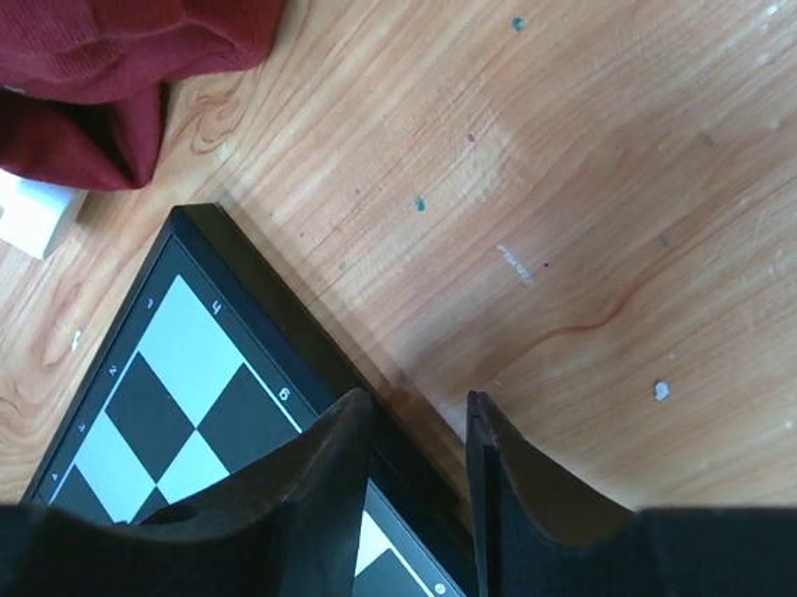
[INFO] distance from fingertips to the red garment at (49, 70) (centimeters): 11.9
